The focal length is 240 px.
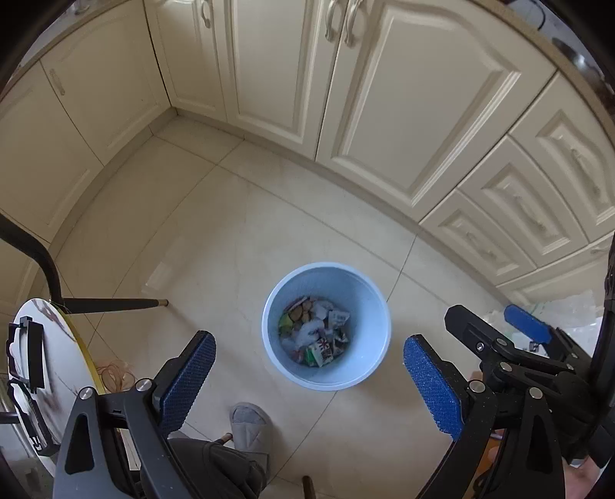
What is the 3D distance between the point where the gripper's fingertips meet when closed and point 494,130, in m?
0.538

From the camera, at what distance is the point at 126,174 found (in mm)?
784

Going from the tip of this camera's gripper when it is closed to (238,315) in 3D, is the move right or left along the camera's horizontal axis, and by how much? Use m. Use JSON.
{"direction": "left", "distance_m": 0.212}

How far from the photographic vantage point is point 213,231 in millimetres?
754

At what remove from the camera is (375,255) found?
0.792 m

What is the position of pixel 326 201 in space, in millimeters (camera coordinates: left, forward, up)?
(-58, 822, 231)

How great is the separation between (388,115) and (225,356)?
2.557 ft

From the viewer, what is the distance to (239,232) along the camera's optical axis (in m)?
0.762

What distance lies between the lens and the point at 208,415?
60.2 centimetres

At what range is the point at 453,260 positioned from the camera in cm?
80.8

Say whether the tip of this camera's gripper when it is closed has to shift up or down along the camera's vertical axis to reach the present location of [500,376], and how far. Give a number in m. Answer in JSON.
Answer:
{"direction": "down", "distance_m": 0.020}

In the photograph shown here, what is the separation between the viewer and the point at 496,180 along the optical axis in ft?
1.409

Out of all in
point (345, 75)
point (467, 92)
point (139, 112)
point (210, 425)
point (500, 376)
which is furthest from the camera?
point (139, 112)

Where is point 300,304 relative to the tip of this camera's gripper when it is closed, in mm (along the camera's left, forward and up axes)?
(26, 525, -61)

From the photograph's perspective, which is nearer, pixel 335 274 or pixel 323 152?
pixel 335 274

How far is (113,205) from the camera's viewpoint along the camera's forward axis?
0.744 meters

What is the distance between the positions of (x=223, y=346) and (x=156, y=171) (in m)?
0.739

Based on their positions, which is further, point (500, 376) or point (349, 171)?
point (349, 171)

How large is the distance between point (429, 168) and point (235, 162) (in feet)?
2.216

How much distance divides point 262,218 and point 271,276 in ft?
0.653

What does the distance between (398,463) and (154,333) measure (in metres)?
0.926

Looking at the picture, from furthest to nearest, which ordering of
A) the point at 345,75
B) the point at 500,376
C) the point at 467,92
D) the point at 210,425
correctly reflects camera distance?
the point at 210,425, the point at 345,75, the point at 467,92, the point at 500,376

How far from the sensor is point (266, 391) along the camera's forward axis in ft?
2.122

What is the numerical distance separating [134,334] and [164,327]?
131 millimetres

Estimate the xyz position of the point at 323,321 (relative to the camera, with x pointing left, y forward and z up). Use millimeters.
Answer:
(-37, 669, -145)

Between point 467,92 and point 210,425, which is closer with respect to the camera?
point 467,92

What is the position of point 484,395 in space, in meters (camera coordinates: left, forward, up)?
(-0.063, 0.063, -0.046)
